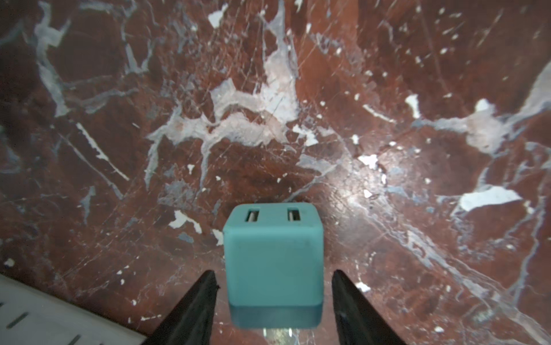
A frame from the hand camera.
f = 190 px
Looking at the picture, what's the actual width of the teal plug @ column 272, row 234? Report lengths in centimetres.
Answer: 3.8 centimetres.
